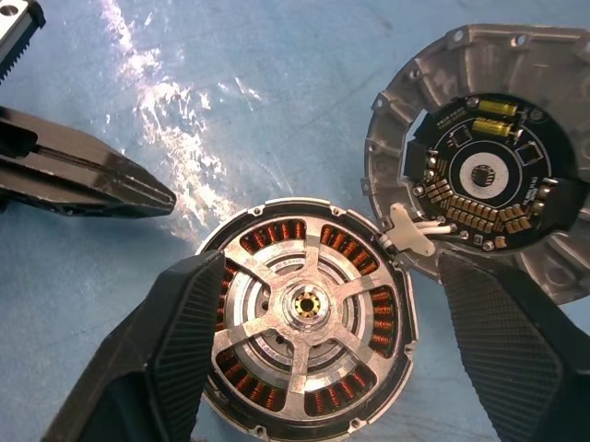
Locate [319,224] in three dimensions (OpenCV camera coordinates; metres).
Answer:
(0.013, 0.001, 0.161)

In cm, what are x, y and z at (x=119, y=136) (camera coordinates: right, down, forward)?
(-9.3, -4.7, 19.7)

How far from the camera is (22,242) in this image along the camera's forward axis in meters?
0.174

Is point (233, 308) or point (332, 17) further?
point (332, 17)

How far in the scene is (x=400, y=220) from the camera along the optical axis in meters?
0.151

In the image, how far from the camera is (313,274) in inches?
6.15

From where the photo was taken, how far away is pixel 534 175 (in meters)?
0.117

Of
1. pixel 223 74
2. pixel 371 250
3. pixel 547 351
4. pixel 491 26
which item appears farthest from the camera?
pixel 223 74

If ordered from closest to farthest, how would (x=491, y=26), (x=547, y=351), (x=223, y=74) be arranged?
(x=547, y=351)
(x=491, y=26)
(x=223, y=74)

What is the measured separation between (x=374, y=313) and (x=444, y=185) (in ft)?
0.199

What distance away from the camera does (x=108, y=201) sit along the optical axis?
14.4cm

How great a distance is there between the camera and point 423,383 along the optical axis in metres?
0.178

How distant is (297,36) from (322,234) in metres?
0.145

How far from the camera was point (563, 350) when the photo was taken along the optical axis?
0.201 ft

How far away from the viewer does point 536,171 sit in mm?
116

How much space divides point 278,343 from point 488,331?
0.086m

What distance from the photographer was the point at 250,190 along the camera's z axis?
19.9 cm

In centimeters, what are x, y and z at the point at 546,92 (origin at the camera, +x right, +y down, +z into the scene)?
(7.4, -3.8, 10.5)

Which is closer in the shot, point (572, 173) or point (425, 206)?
point (572, 173)

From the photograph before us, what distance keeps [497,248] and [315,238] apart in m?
0.070

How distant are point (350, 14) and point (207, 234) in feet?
0.590

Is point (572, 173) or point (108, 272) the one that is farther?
point (108, 272)
